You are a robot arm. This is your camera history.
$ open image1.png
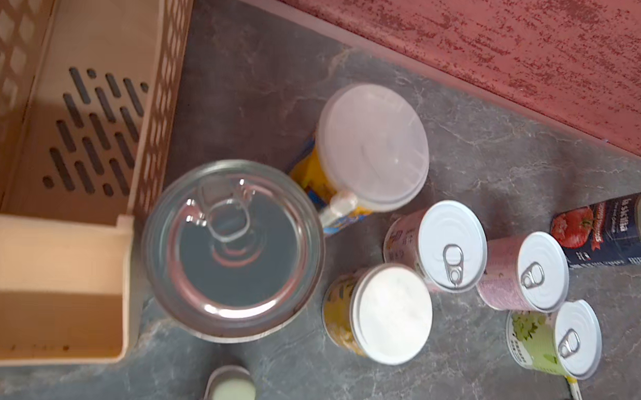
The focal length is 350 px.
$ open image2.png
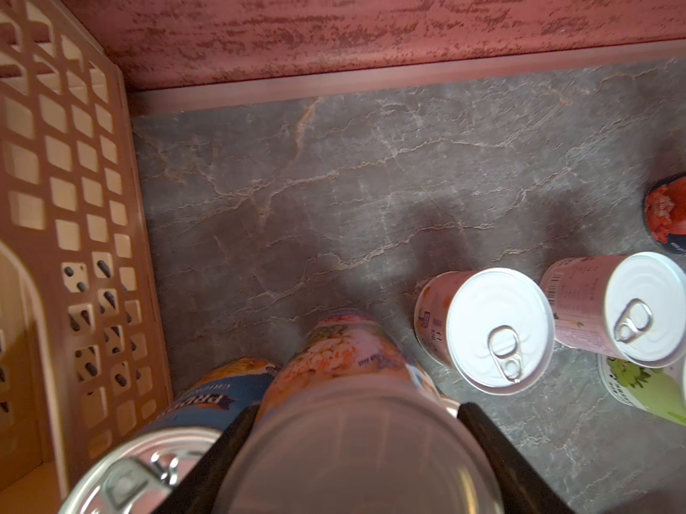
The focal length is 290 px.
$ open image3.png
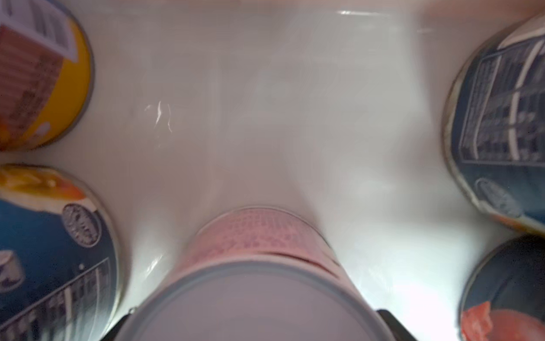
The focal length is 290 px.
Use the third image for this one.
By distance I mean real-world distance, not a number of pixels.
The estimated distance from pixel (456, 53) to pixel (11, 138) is 17.7 centimetres.
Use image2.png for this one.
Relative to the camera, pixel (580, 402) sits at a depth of 24.3 centimetres.
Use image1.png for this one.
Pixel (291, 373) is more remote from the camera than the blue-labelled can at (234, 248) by 9.5 centimetres.
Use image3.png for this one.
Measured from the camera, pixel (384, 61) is 12.6 centimetres away.
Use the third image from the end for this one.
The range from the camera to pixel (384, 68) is 38.2 centimetres.
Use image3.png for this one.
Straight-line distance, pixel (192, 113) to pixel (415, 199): 10.3 centimetres.
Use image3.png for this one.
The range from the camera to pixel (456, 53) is 12.8 centimetres.
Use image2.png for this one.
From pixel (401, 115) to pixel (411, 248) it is 11.1 centimetres.
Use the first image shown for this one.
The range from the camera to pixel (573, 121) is 49.3 centimetres.
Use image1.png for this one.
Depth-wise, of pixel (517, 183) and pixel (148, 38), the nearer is pixel (148, 38).
